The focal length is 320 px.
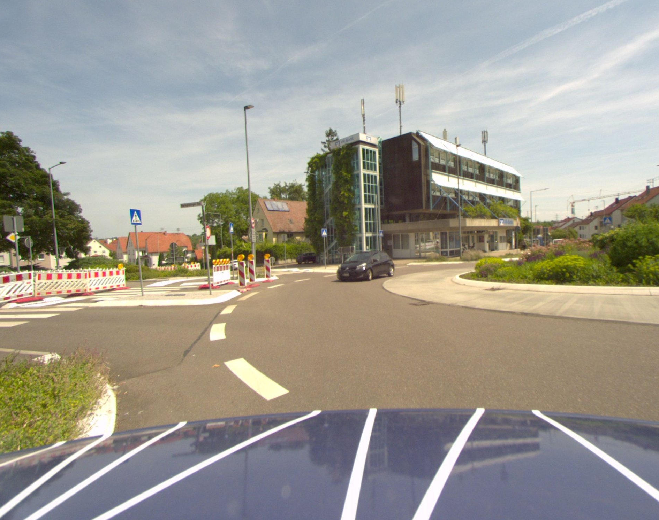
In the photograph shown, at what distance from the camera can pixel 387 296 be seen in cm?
1033

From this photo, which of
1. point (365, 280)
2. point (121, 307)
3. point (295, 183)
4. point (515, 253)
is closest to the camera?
point (121, 307)

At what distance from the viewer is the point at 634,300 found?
258 inches

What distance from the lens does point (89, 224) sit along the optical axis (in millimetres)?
36880

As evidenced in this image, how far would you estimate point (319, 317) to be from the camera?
7946 millimetres

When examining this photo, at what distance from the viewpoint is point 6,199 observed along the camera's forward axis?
31734 mm

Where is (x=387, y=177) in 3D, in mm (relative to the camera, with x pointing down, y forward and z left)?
(-9434, 35416, -6903)

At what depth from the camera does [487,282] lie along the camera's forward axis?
35.6 feet

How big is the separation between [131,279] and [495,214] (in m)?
34.0

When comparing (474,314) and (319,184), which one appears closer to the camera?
(474,314)

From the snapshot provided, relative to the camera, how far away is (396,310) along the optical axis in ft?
26.5

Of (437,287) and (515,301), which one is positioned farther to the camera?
(437,287)

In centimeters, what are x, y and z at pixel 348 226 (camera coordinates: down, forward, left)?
(-368, 3415, -236)

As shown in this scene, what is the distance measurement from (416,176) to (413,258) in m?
8.80

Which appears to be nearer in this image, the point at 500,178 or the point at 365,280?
the point at 365,280

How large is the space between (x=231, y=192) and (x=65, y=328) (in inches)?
2507

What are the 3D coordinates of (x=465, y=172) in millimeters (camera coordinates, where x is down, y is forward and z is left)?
(-11073, 37797, -17390)

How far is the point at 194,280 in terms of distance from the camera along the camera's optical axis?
831 inches

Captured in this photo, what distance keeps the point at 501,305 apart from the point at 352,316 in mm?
3719

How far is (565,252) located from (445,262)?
51.4 ft

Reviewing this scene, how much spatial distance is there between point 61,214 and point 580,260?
132 ft

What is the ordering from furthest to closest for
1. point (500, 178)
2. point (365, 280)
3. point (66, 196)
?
point (500, 178), point (66, 196), point (365, 280)

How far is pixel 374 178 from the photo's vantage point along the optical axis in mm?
34065
